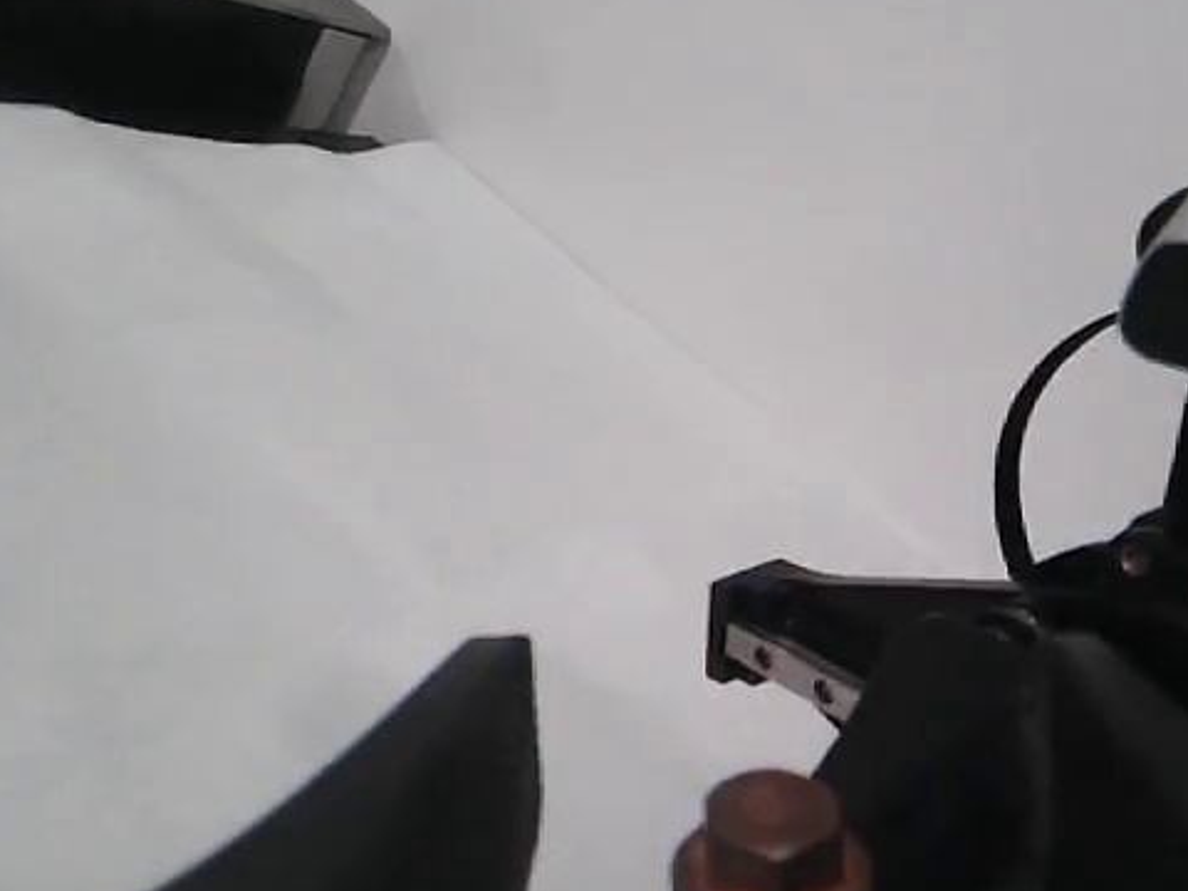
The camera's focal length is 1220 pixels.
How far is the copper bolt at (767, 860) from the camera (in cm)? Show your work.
Actual span: about 2.0 cm
Edges: (676, 860), (869, 860)
Apparent span = 869 - 676 = 193 px
Distance from the camera = focal length * actual span / apparent span = 1220 * 2.0 / 193 = 12.6 cm
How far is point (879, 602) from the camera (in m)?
0.205
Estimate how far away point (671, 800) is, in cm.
39.8
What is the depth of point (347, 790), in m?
0.086
